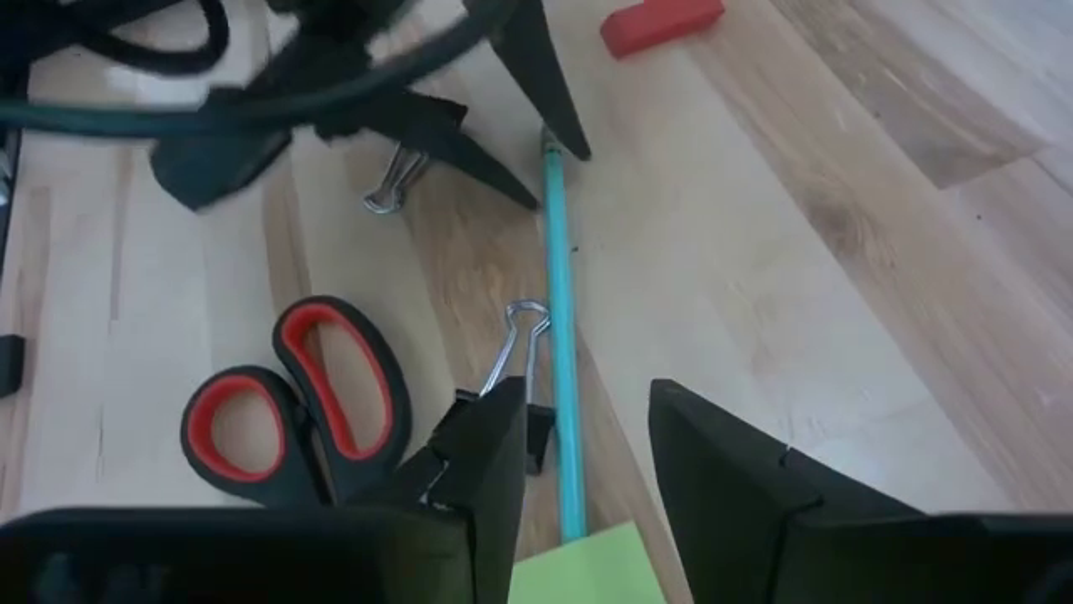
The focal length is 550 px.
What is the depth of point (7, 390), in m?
0.216
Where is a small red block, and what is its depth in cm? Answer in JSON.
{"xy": [658, 27], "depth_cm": 23.2}
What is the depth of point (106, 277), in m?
0.236
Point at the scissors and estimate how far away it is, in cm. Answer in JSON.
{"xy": [292, 485], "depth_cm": 17.3}
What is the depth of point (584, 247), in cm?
20.0
